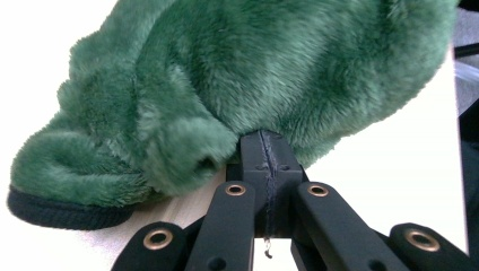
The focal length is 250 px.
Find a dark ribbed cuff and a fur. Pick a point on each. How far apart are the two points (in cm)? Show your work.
Dark ribbed cuff: pixel (61, 210), depth: about 9.4 cm
Fur: pixel (271, 73), depth: about 10.0 cm
Offset across the image: about 9.8 cm
Depth offset = 10.0 - 9.4 = 0.6 cm
Total distance = sqrt(offset across the image^2 + depth offset^2) = sqrt(9.8^2 + 0.6^2) = 9.8 cm
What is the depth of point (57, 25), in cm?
15.4
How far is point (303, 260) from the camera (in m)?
0.070
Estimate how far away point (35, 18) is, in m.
0.154
